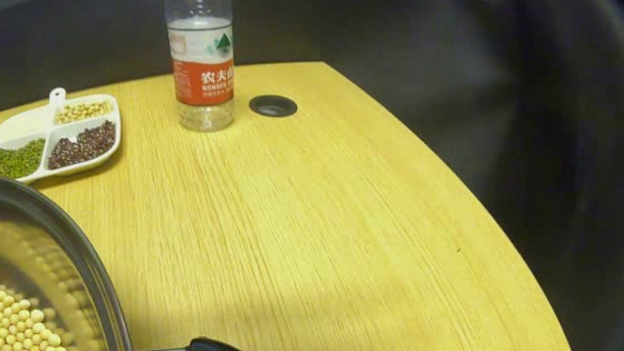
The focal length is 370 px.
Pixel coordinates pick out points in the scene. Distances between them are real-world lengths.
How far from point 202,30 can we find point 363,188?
209mm

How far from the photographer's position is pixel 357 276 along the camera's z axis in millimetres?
238

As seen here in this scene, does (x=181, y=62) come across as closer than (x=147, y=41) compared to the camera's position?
Yes

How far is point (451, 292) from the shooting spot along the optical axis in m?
0.242

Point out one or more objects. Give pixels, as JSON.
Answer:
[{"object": "water bottle", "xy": [202, 41]}]

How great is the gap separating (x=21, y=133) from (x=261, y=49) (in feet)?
1.165

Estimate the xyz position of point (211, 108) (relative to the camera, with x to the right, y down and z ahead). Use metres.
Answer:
(-0.094, -0.076, 0.340)

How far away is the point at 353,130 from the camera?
394mm

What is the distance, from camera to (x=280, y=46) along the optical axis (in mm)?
513

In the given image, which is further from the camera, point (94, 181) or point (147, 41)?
point (147, 41)

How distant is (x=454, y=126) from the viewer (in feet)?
2.009

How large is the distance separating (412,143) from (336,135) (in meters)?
0.090

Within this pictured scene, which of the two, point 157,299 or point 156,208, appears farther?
point 156,208

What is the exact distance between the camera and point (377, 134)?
1.300 ft

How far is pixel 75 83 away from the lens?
408 mm

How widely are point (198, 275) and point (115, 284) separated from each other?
2.21 inches

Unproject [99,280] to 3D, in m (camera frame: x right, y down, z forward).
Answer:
(-0.072, 0.040, 0.101)

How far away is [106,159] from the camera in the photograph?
299 millimetres
